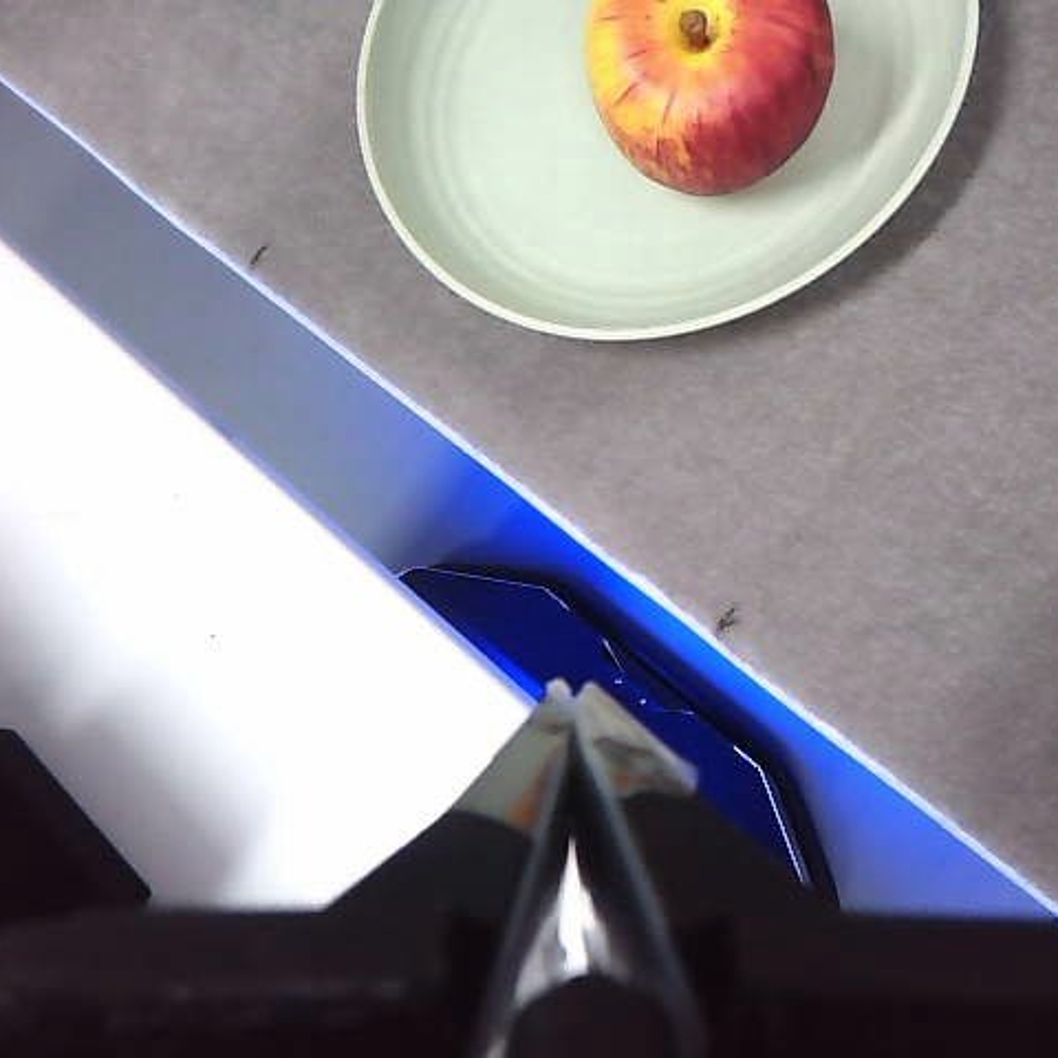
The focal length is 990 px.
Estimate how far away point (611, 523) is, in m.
0.323
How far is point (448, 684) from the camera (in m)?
0.328
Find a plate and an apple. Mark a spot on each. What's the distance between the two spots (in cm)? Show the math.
Plate: pixel (516, 179), depth ~ 35.3 cm
Apple: pixel (713, 84), depth ~ 27.0 cm
Gap across the image ~ 5.8 cm
Depth gap = 35.3 - 27.0 = 8.3 cm
Distance = sqrt(gap across the image**2 + depth gap**2) = sqrt(5.8**2 + 8.3**2) = 10.1 cm
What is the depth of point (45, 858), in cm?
34.3
